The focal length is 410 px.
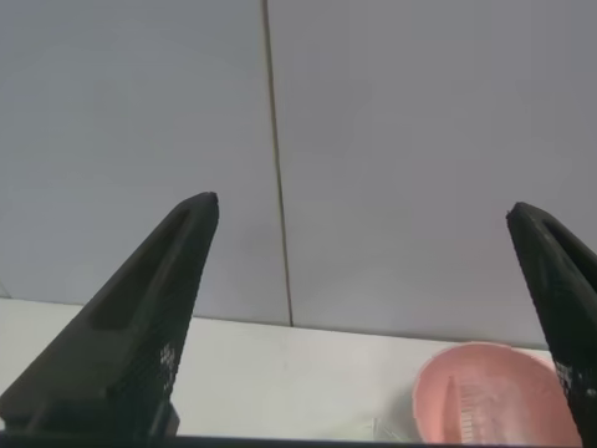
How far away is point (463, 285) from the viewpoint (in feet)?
1.406

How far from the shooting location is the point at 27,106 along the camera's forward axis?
1.299 ft

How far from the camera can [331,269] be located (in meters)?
0.450

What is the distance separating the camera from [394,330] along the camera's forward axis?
0.486 m

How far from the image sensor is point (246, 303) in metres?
0.506

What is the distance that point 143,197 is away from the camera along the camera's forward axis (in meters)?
0.438

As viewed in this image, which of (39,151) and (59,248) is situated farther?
(59,248)

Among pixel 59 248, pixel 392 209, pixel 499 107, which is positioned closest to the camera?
pixel 499 107

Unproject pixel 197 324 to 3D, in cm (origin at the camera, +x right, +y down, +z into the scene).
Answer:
(-12.8, 12.8, 52.5)

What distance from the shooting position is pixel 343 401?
0.421 meters

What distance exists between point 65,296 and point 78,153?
23.9 cm

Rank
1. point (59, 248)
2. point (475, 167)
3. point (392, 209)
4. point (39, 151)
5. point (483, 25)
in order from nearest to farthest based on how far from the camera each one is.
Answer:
1. point (483, 25)
2. point (475, 167)
3. point (392, 209)
4. point (39, 151)
5. point (59, 248)

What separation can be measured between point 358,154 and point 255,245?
158 mm

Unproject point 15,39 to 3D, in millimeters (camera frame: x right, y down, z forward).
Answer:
(-236, -155, 356)

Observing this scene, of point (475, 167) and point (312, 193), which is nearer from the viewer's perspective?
point (475, 167)

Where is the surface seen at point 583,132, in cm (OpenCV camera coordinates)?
(23.6, -7.6, 31.5)

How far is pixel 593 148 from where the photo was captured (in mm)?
320

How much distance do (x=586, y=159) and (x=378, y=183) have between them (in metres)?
0.179

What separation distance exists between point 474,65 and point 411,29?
5.7cm

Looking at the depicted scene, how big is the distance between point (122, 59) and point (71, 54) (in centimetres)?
4.5

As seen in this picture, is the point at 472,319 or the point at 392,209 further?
the point at 472,319

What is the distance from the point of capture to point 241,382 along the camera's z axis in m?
0.450

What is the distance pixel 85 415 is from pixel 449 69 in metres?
0.323
